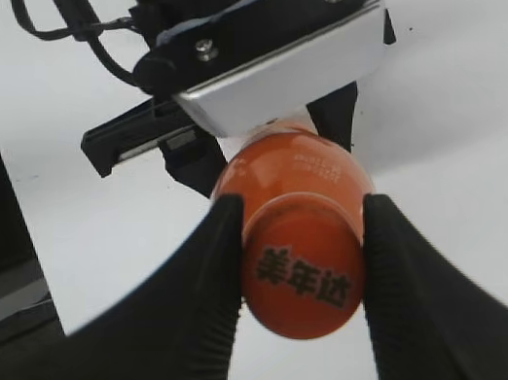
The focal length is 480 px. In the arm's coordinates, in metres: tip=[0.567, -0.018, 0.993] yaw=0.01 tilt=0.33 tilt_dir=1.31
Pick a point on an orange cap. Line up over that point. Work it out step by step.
Orange cap: at (305, 278)
Going straight down, the gripper lands at: (305, 231)
Offset right in the picture ≈ -0.001 m
Offset up in the picture ≈ -0.011 m
Picture right, in the arm's axes = (cos(yaw), sin(yaw)) = (cos(0.01), sin(0.01)) = (1.000, 0.010)
Picture up, in the arm's axes = (-sin(yaw), cos(yaw)) = (-0.010, 1.000)
Move = offset right × picture right + offset up × picture up = -0.001 × (1.000, 0.010) + (-0.011) × (-0.010, 1.000) = (-0.001, -0.011) m
New position = tip + move = (0.567, -0.018) + (-0.001, -0.011) = (0.566, -0.029) m
Distance to move = √((-0.001)² + (-0.011)²) = 0.011 m
Lined up before the move (within 0.02 m)? 0.011 < 0.02, so yes
